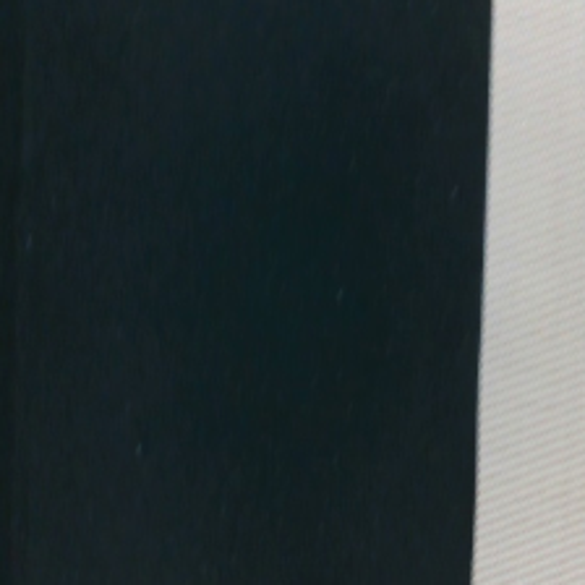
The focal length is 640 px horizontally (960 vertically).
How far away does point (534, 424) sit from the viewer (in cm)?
20.8

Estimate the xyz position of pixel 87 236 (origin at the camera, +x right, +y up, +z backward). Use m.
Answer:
(-0.069, 0.012, -0.207)

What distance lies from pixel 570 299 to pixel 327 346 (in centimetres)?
7.8

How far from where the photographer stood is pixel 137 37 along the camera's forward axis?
8.01 inches

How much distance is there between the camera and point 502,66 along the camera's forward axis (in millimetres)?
201

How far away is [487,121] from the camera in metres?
0.202

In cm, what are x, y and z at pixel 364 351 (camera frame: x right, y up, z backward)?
(2.0, -1.3, -20.7)

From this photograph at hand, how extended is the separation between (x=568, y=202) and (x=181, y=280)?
124mm

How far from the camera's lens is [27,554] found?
214mm

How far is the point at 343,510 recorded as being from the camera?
8.30 inches

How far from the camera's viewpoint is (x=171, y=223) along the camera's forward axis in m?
0.206

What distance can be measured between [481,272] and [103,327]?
0.402 ft

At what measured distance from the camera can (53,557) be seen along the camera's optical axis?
0.214 meters

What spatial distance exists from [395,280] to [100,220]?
0.314 ft

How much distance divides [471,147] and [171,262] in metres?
0.099

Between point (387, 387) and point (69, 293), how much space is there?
105mm

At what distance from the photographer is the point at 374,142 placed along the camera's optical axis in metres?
0.203

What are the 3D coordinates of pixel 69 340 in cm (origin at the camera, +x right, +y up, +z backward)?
(-7.5, -1.0, -20.9)
